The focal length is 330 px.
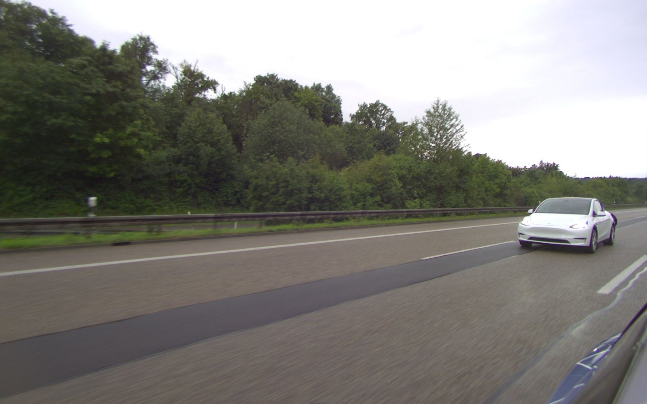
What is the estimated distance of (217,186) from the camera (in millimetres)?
33488

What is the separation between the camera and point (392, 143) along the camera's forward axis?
52113 millimetres

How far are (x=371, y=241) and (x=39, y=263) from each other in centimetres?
891

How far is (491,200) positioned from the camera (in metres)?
35.9

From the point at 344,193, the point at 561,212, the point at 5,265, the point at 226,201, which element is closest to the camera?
the point at 5,265

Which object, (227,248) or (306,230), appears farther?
(306,230)

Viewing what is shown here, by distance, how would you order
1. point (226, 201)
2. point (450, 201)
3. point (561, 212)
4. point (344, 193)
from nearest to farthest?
1. point (561, 212)
2. point (344, 193)
3. point (450, 201)
4. point (226, 201)

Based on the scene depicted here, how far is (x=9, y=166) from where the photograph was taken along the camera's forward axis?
21.9 meters

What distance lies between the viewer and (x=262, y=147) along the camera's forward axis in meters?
35.6

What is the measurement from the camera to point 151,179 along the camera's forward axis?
1122 inches

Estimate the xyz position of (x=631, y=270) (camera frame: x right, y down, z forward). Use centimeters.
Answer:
(665, 148, 713)

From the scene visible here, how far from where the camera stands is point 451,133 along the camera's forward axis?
2886 centimetres

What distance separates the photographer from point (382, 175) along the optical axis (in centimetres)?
2391

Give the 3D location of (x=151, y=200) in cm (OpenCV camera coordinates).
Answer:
(-1422, 21, 2832)

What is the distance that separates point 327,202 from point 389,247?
11365 millimetres

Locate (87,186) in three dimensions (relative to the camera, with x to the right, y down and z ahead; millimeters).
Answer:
(-18447, -927, 26683)

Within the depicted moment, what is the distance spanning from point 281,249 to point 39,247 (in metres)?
6.42

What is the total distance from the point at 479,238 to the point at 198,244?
9.95 m

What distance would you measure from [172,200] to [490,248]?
2749cm

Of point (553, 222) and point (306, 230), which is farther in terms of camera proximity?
point (306, 230)

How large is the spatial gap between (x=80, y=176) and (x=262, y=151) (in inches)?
771

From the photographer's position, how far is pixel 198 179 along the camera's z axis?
3130cm

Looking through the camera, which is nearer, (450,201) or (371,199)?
(371,199)
